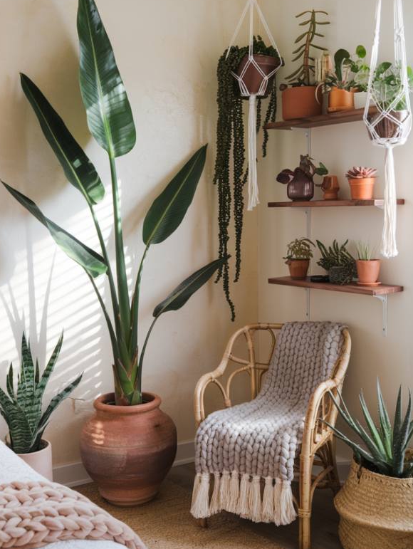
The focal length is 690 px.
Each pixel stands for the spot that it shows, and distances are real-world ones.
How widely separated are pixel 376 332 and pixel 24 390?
1532mm

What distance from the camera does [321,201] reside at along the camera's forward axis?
10.0 ft

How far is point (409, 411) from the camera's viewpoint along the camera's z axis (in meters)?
2.49

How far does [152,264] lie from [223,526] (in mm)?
1278

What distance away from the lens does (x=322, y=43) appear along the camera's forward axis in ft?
10.5

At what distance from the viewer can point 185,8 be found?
134 inches

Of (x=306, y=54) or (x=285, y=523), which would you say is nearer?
(x=285, y=523)

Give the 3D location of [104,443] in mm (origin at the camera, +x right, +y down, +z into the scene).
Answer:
(-440, 730, 2964)

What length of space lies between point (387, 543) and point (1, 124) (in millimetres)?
2289

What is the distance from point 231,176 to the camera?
359 cm

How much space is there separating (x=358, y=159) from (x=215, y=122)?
835 millimetres

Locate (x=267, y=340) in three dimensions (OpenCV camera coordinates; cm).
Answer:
(33, 36, 370)

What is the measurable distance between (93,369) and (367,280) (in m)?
1.35

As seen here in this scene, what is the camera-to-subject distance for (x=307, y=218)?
11.1 ft

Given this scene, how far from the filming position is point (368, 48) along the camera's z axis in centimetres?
298

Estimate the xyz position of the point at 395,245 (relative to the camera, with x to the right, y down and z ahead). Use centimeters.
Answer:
(77, -12, 277)

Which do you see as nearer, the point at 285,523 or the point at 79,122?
the point at 285,523

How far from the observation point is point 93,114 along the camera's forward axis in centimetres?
290

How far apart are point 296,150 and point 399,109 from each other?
0.79m

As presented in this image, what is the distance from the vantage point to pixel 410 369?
289cm

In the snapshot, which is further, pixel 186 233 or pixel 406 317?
pixel 186 233
